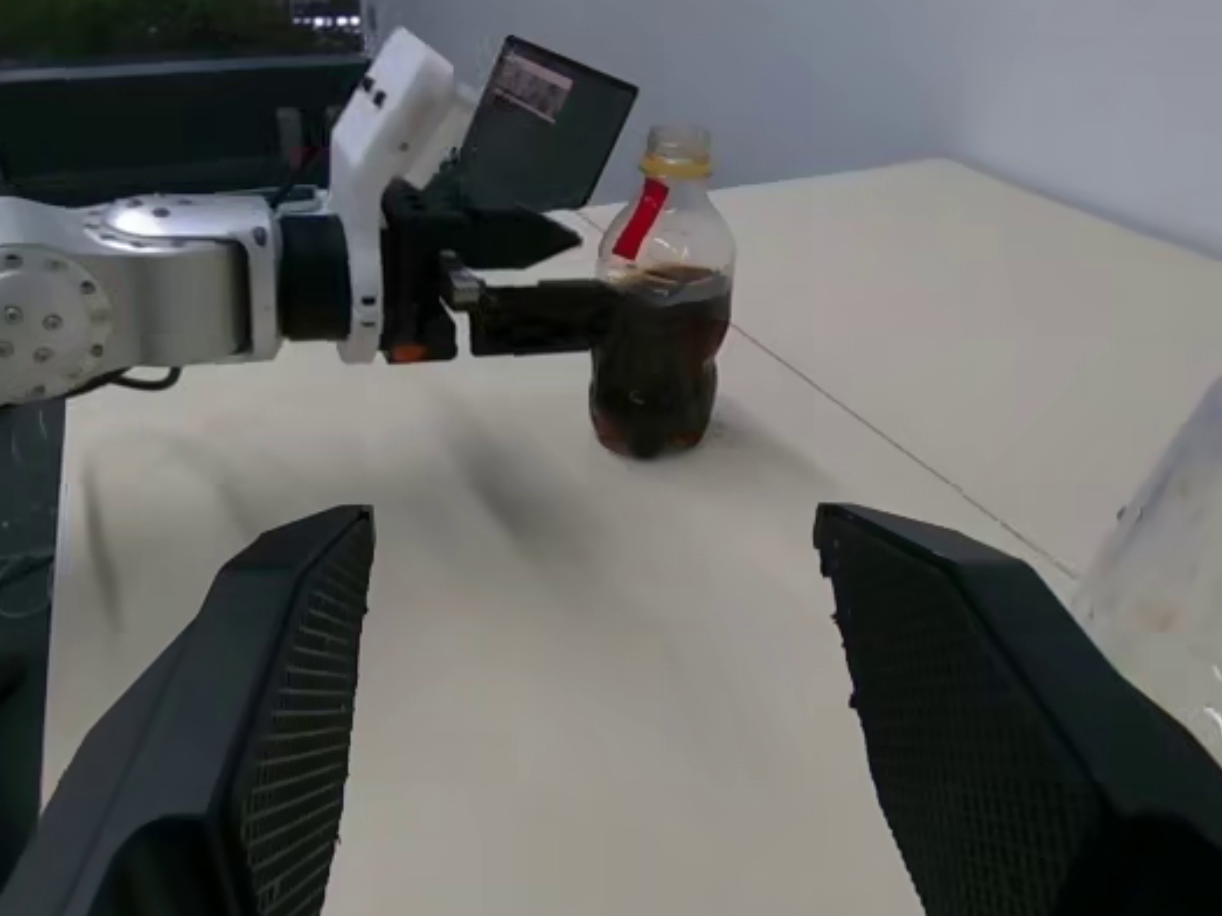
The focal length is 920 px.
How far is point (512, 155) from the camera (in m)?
0.973
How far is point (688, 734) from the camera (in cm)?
30.6
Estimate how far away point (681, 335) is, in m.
0.393
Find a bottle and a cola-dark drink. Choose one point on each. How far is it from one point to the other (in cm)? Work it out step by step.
Bottle: pixel (667, 258), depth ≈ 38.5 cm
Cola-dark drink: pixel (657, 358), depth ≈ 39.8 cm
Gap in the image plane ≈ 4.1 cm
Depth gap = 39.8 - 38.5 = 1.3 cm
Total distance = sqrt(gap in the image plane^2 + depth gap^2) = sqrt(4.1^2 + 1.3^2) = 4.3 cm
